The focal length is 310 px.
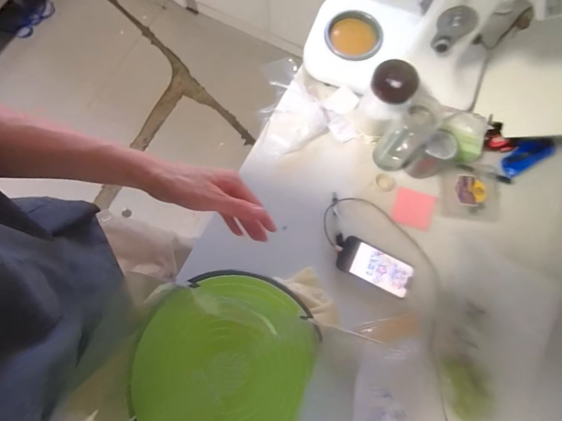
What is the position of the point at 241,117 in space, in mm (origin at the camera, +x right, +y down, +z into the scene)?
(-236, -562, 1875)

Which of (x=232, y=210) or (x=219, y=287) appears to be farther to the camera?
(x=219, y=287)

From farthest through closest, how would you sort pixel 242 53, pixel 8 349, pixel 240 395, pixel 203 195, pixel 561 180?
pixel 242 53
pixel 561 180
pixel 240 395
pixel 203 195
pixel 8 349

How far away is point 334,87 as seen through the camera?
72.0cm

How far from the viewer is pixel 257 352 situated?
46.1cm

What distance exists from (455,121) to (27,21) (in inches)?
85.81

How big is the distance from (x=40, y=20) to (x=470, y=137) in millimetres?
2181

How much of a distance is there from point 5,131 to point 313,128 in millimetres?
505

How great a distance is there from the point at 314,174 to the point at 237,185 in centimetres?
31.8

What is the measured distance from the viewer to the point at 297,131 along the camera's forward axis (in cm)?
67.5

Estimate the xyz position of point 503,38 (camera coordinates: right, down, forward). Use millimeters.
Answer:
(522, -404, 731)

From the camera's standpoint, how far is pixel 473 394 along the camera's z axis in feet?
1.790

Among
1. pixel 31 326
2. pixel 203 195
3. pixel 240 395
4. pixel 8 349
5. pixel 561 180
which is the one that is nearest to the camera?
pixel 8 349

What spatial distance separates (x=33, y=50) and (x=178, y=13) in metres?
0.826

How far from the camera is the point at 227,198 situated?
0.357m

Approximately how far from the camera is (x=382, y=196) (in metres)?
0.653

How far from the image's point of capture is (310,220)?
0.633m

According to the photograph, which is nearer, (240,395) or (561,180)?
(240,395)

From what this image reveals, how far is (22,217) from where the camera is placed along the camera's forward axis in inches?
13.70

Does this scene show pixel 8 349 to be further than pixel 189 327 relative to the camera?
No

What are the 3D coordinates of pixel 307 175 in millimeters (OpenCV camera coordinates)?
(55, -76, 662)

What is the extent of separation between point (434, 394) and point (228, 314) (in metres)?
0.393

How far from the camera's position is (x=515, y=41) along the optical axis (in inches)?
28.41
